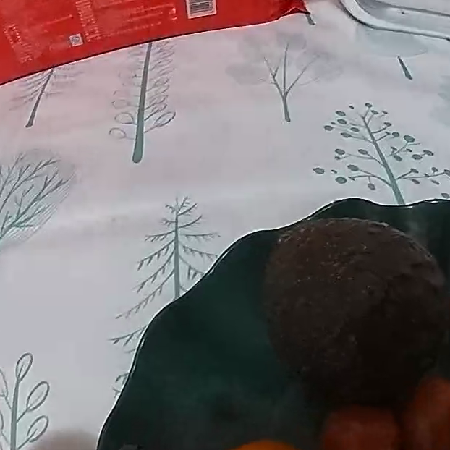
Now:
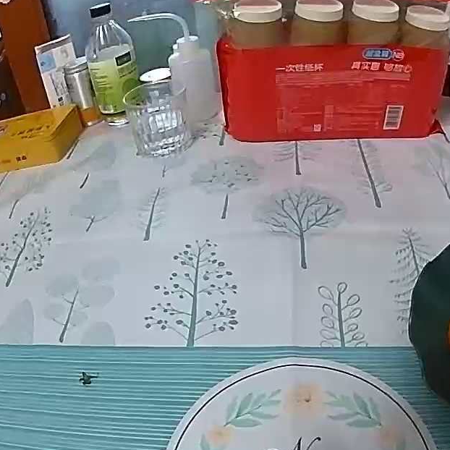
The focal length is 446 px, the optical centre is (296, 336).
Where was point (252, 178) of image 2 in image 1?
out of view
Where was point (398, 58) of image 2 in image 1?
out of view
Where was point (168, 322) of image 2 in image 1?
out of view
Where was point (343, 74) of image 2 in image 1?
out of view
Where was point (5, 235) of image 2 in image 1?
out of view
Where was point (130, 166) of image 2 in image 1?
out of view
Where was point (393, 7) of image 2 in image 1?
out of view
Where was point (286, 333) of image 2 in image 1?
out of view
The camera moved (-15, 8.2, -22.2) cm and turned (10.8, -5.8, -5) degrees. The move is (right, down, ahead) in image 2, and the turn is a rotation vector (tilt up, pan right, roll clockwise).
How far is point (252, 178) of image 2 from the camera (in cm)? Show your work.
Same point in image 1: out of view, so can't triangulate
Depth by eye ≈ 50.2 cm
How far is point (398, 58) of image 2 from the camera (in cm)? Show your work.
Same point in image 1: out of view, so can't triangulate
Depth by eye ≈ 44.3 cm
